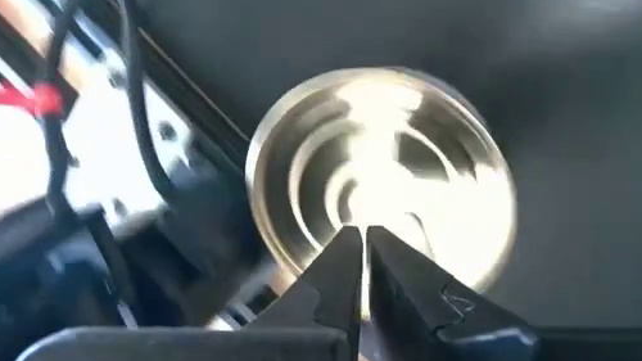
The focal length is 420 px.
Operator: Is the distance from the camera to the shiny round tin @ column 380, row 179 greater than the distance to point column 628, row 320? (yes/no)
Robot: No
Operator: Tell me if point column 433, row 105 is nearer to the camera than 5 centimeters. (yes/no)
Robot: No
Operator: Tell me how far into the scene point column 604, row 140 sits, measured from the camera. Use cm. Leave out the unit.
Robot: 14.2
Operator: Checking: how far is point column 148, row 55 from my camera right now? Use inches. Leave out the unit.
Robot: 7.2
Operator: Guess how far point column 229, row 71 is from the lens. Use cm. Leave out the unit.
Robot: 18.1
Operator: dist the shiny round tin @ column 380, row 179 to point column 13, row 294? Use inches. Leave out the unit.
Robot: 3.6
